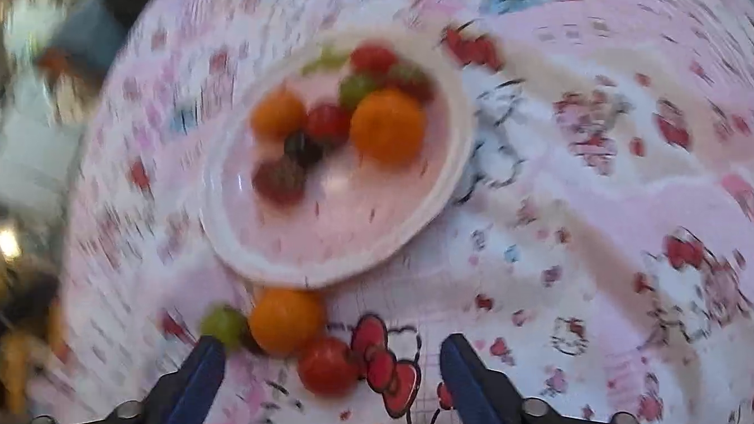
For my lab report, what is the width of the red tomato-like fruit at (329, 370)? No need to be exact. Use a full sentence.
The red tomato-like fruit at (329, 370) measures 29 mm across.
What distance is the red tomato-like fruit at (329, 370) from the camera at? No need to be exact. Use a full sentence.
The z-distance from the camera to the red tomato-like fruit at (329, 370) is 168 mm.
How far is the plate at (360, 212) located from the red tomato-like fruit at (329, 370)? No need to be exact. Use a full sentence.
As the crow flies, the plate at (360, 212) to the red tomato-like fruit at (329, 370) is 96 mm.
